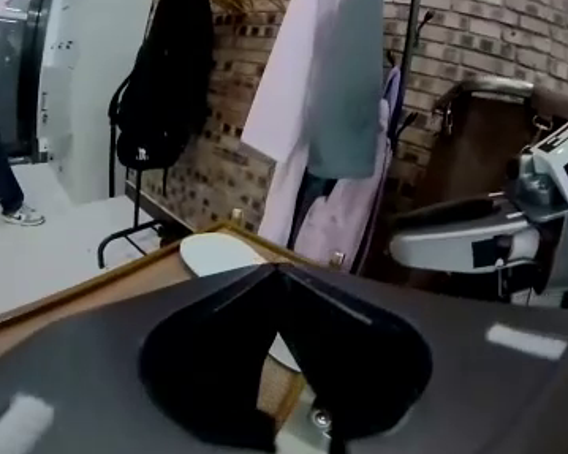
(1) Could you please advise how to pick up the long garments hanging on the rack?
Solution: Gently, by the shoulders
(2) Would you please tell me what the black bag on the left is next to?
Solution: The black bag is next to the patterned wall, to the left of the hanging clothes.
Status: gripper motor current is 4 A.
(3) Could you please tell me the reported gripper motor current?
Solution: The reported gripper motor current is 4 A.
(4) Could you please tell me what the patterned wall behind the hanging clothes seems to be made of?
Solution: It seems to be made of brick.
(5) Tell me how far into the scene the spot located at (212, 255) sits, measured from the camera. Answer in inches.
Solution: 15.7 inches
